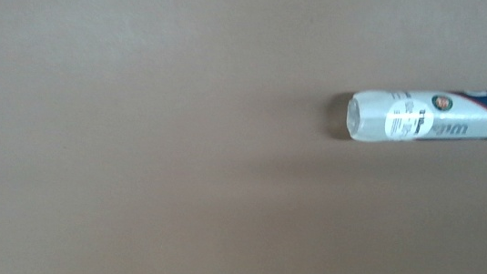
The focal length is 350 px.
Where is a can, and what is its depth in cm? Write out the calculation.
Pixel: (379, 116)
Edges: (427, 91), (427, 138)
Apparent span = 138 - 91 = 47 px
Real span ~ 6.9 cm
Depth = focal length * real span / apparent span = 350 * 6.9 / 47 = 51.4 cm
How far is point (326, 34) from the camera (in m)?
0.53
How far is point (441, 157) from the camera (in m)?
0.59
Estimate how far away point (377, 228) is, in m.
0.63
